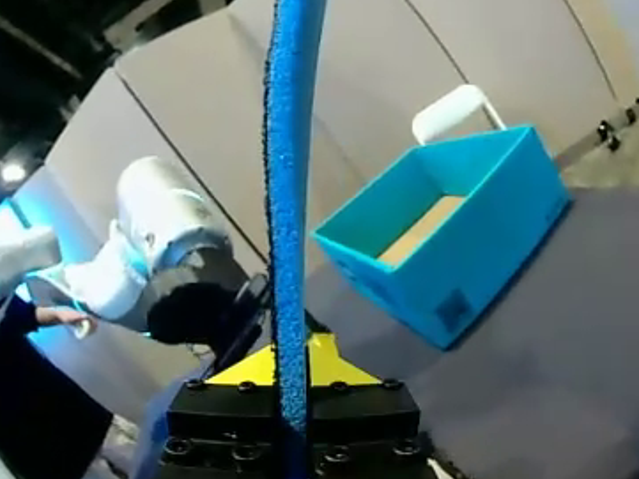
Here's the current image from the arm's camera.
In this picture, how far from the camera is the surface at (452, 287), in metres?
Around 0.433 metres.

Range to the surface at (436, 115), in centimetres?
Around 177.9 centimetres.

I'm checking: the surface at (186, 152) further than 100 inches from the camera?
No.

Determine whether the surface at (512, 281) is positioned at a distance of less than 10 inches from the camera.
No.

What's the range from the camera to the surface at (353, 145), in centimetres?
Around 196.5 centimetres.

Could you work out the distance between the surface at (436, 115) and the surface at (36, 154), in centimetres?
Around 623.7 centimetres.

